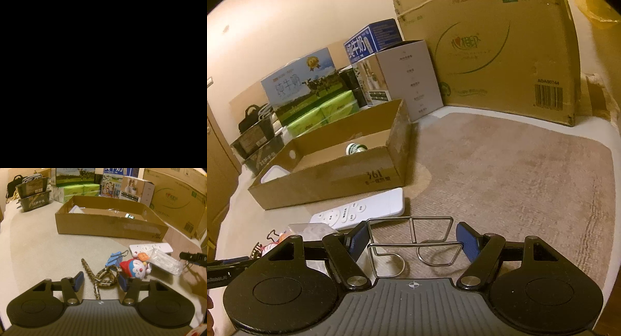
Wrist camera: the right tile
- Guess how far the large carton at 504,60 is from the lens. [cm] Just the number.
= 27.5
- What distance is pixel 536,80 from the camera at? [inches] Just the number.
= 10.0
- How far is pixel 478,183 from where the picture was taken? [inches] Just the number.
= 8.9
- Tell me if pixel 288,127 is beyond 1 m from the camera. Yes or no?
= no
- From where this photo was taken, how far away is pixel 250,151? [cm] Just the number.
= 52.1
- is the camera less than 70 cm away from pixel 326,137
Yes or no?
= yes
